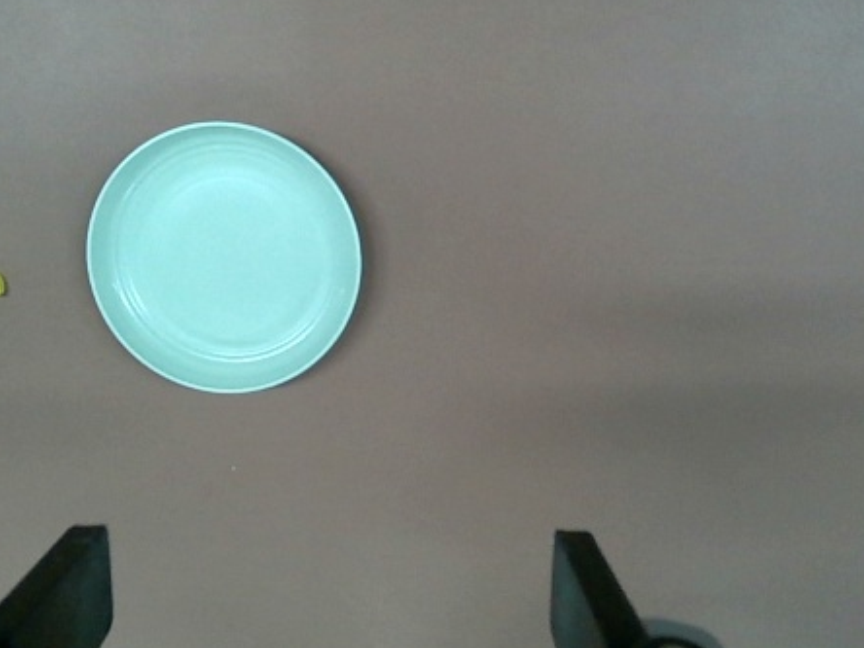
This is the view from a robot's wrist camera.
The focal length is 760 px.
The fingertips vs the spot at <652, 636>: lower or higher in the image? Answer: higher
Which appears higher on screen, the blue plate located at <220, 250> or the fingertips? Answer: the blue plate located at <220, 250>
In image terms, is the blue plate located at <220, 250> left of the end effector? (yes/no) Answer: yes
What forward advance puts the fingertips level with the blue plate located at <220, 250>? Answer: 40.7 centimeters
